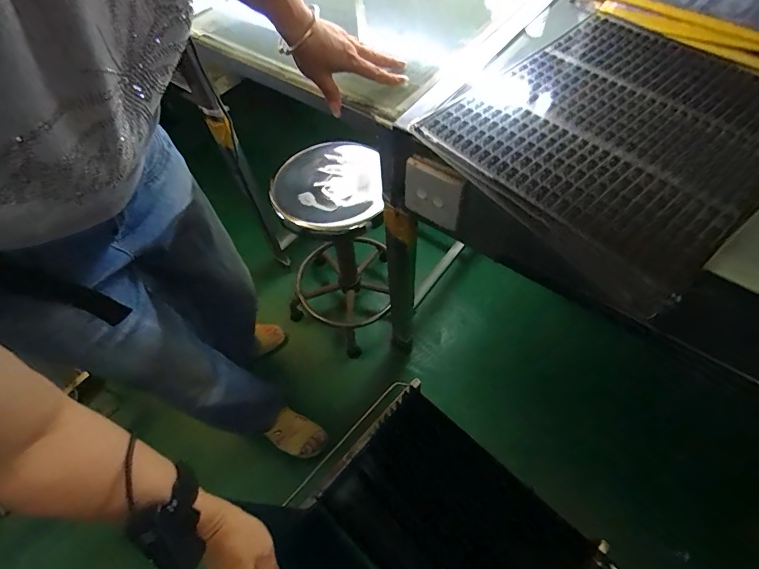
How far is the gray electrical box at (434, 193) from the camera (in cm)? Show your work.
Endpoints: (410, 157), (455, 231)
Real size ≈ 11.8 cm
Size in the image = √((455 − 410)² + (231 − 157)²) = 87 px
Focal length ≈ 390 px
Distance = focal length × real size ÷ size in the image = 390 × 11.8 ÷ 87 = 52.9 cm
